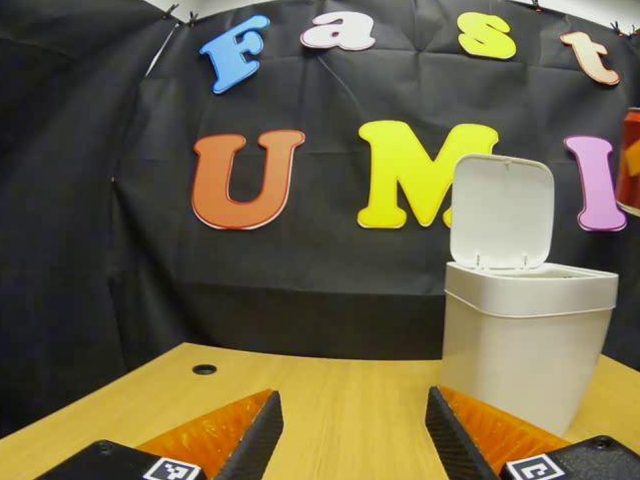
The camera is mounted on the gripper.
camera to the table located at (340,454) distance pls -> The distance from the camera to the table located at (340,454) is 29.3 centimeters.
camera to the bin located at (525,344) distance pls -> The distance from the camera to the bin located at (525,344) is 24.3 centimeters.
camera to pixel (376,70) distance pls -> The distance from the camera to pixel (376,70) is 69.0 centimeters.
